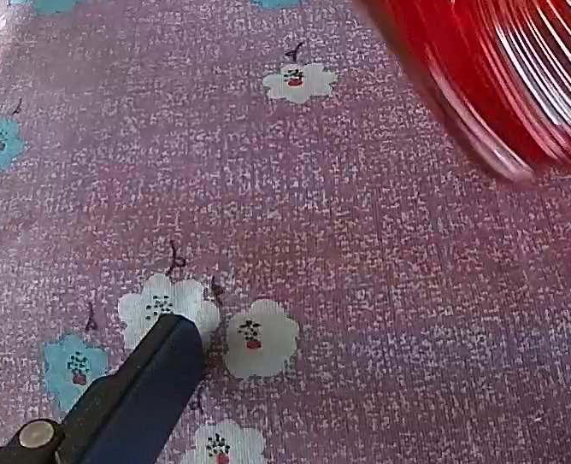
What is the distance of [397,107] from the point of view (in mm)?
142

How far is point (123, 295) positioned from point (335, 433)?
0.06 meters

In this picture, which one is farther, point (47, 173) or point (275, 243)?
point (47, 173)

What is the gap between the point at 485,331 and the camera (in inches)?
4.30

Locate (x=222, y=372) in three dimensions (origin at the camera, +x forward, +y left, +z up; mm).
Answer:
(119, 16, -33)

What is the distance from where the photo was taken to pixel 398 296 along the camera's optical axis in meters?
0.12

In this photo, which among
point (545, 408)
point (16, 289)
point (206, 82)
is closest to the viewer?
point (545, 408)

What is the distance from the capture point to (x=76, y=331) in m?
0.13

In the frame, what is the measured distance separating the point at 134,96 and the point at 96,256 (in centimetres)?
5.5

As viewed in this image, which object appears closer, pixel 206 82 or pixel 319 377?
pixel 319 377

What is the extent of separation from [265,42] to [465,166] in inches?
3.08

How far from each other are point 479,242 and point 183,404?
7.8 centimetres

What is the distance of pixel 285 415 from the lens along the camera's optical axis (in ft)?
0.37

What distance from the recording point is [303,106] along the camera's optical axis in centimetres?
14.8

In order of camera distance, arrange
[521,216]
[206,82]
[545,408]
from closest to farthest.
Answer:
[545,408], [521,216], [206,82]

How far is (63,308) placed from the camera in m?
0.13

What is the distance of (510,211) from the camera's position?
12.0cm

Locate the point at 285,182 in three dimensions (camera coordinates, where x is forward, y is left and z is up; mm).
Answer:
(138, 0, 13)

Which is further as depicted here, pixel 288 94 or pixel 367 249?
pixel 288 94

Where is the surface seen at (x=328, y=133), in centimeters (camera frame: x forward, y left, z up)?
(14.2, -1.2, 2.7)

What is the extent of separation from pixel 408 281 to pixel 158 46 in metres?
0.12

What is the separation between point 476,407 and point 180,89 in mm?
124

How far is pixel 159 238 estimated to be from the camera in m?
0.14
